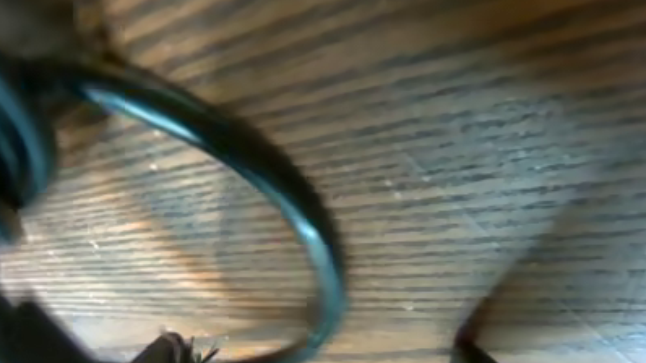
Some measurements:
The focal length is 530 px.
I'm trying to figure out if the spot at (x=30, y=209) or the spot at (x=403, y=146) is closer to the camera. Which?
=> the spot at (x=403, y=146)
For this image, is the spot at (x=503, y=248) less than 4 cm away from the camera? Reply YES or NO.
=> NO
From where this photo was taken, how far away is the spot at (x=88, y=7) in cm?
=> 7.0 cm
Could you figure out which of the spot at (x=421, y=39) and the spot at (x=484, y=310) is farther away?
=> the spot at (x=484, y=310)
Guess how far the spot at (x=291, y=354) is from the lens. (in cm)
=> 12.4 cm
